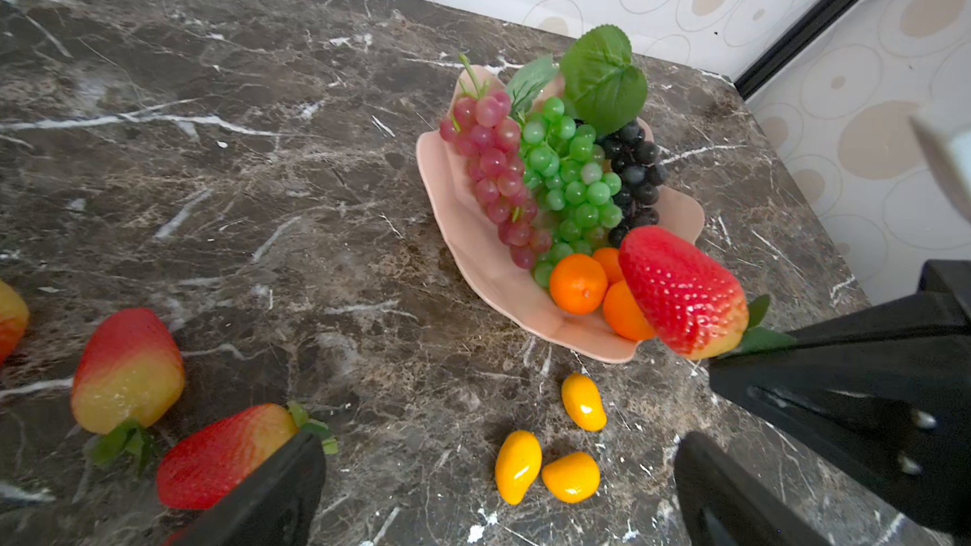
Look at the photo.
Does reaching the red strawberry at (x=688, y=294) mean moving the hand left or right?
right
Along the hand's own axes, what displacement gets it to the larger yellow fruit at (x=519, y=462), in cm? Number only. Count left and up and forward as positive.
-1.5, -12.5, 8.4
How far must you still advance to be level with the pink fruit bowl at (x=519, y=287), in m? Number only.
0.173
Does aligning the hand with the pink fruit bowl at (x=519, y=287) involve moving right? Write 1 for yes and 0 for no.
1
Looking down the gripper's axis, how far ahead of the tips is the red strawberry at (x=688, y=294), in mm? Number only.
59
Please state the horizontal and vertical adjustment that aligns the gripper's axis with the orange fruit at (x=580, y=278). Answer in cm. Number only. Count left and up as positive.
-6.2, -4.9
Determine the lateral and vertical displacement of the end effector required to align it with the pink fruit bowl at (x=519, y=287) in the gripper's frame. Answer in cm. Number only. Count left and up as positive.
-1.8, -6.2
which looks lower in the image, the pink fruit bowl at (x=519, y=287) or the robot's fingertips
the robot's fingertips
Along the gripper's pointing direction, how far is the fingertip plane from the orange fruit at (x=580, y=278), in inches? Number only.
6.4
